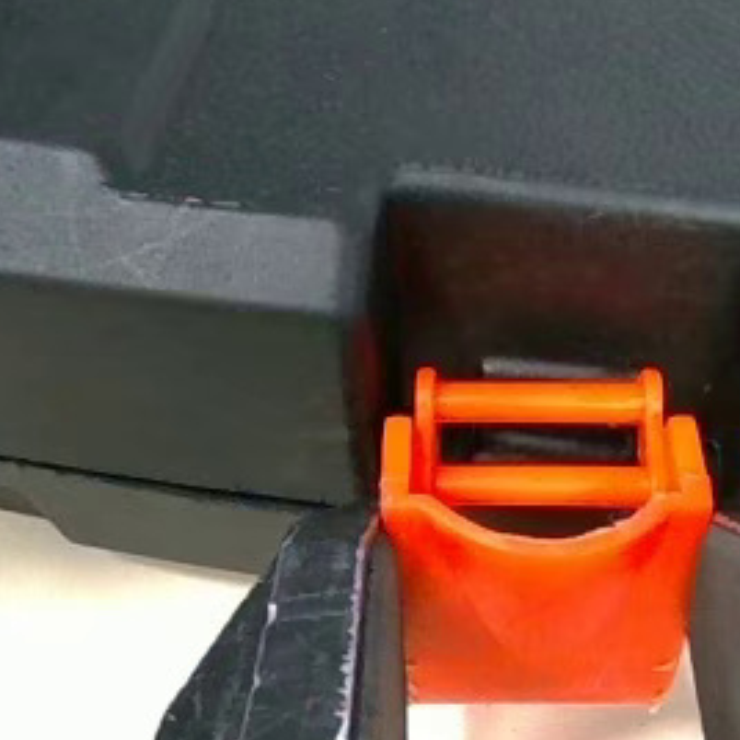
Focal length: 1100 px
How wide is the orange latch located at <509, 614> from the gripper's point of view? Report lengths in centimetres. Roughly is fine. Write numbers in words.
three centimetres

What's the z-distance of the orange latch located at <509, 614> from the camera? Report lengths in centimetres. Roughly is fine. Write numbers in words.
ten centimetres

